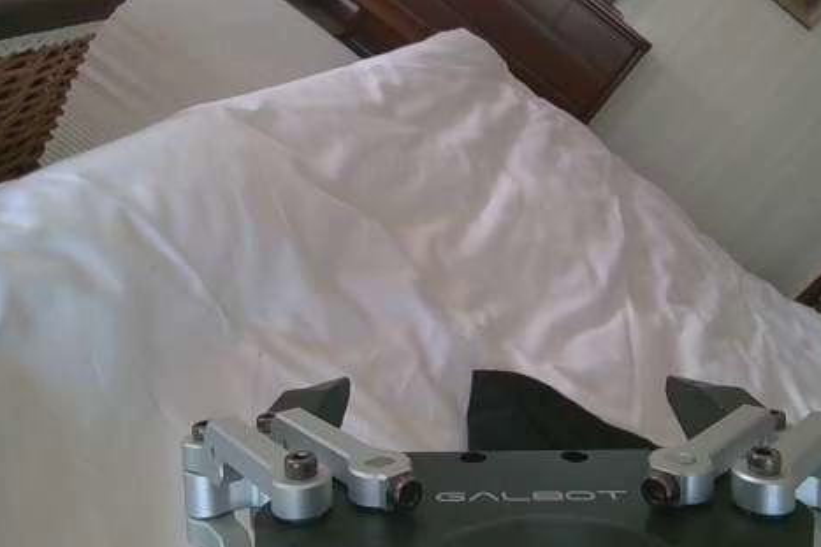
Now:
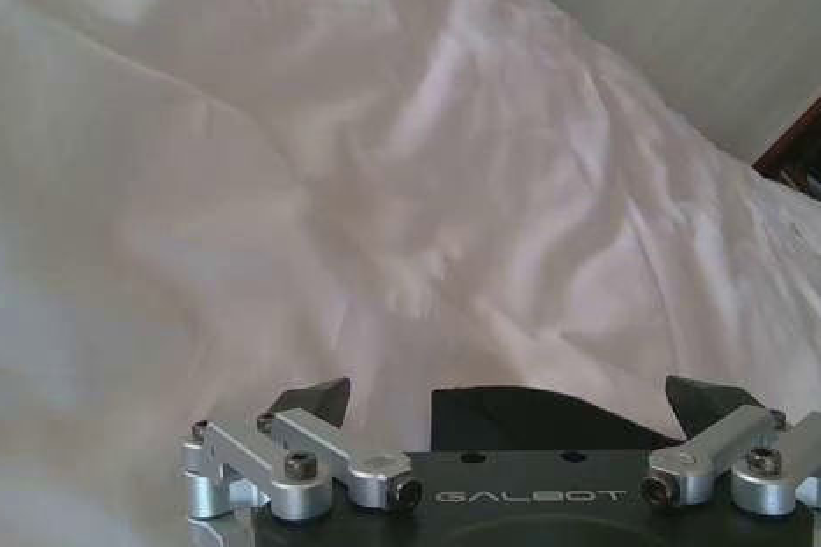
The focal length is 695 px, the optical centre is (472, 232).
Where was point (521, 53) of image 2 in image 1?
[560, 188]
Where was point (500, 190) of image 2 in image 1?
[528, 282]
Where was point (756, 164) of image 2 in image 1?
[801, 293]
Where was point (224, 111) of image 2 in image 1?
[375, 226]
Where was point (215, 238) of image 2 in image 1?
[375, 287]
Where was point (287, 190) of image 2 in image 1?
[405, 269]
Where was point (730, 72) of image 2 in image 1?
[780, 202]
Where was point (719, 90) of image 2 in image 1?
[770, 217]
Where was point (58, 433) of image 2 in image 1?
[328, 348]
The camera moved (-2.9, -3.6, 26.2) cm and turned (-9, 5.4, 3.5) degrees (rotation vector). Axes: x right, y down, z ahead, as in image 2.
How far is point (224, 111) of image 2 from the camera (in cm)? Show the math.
Match in image 1: (375, 226)
Lens distortion: small
With the camera's turn undone = (375, 226) rotated by (9, -5.4, -3.5) degrees = (302, 123)
Shift in x = 302 - 224 = 78 px
Pixels from centre = 302 - 472 = -170 px
Depth = (focal length · move right - pixels from centre · move ahead) / shift = (695 · (-2.9) - (-170) · 26.2) / 78 = (-2015.5 - (-4454)) / 78 = 2438.5 / 78 = 31.3 cm
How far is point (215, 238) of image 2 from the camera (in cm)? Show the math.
Match in image 1: (375, 287)
Lens distortion: small
With the camera's turn undone = (375, 287) rotated by (9, -5.4, -3.5) degrees = (307, 186)
Shift in x = 307 - 215 = 92 px
Pixels from centre = 307 - 472 = -165 px
Depth = (focal length · move right - pixels from centre · move ahead) / shift = (695 · (-2.9) - (-165) · 26.2) / 92 = (-2015.5 - (-4323)) / 92 = 2307.5 / 92 = 25.1 cm
